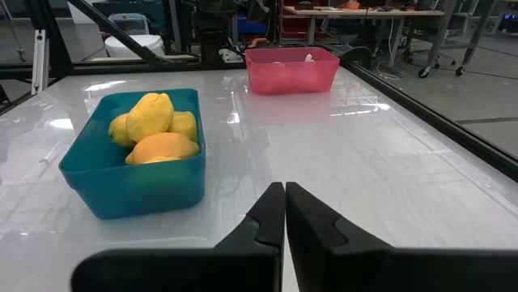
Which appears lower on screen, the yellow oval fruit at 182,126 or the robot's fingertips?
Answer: In the photo, the robot's fingertips appear lower than the yellow oval fruit at 182,126.
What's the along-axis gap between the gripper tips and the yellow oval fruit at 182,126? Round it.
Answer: It's 23 centimetres.
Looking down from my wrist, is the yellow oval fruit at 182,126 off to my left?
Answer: Yep
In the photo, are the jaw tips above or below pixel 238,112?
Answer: In the photo, the jaw tips are below pixel 238,112.
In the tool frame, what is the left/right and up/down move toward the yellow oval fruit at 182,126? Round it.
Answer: Go 11 centimetres left and 4 centimetres down.
